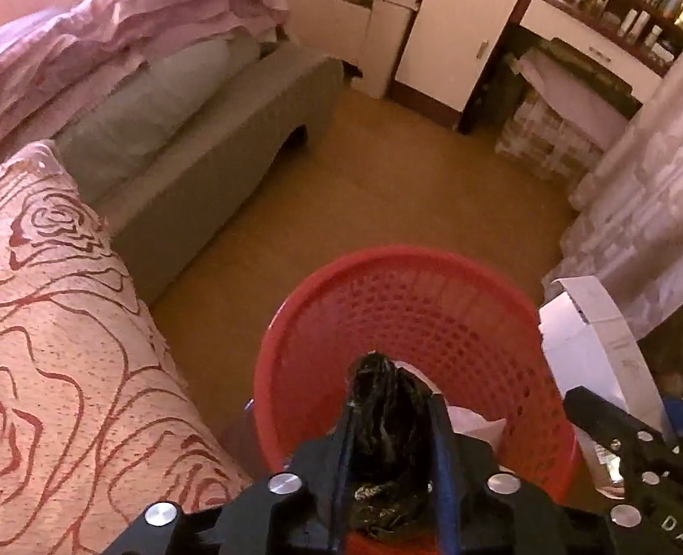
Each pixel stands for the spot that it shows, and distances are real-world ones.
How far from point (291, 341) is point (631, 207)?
0.784m

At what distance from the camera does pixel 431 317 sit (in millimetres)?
291

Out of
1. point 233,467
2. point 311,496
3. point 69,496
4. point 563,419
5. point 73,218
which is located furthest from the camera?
point 563,419

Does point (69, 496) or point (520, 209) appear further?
point (520, 209)

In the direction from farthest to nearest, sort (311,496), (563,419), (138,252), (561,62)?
1. (561,62)
2. (138,252)
3. (563,419)
4. (311,496)

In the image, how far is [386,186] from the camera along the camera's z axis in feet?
3.684

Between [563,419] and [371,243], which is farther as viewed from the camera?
[371,243]

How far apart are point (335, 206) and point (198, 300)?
16.82 inches

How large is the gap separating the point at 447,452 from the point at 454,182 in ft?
3.975

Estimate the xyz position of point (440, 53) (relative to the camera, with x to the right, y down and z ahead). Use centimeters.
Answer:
(30.8, -76.9, 118.1)

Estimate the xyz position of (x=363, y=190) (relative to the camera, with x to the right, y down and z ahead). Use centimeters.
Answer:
(5.9, -24.2, 109.8)

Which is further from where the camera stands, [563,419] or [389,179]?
[389,179]

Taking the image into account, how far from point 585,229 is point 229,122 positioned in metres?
0.886

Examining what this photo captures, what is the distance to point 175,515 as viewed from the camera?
0.063m

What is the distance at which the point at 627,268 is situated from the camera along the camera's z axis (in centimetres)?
61.1

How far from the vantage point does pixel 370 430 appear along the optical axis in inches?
4.04

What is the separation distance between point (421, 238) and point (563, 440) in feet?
2.771

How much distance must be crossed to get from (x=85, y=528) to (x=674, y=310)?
0.752 m

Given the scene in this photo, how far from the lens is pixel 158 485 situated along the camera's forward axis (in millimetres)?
122

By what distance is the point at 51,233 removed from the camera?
177mm

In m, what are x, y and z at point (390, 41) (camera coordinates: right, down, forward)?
(0.146, -0.827, 1.220)

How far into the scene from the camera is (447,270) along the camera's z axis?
0.896 feet

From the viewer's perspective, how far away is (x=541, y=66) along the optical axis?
3.692ft
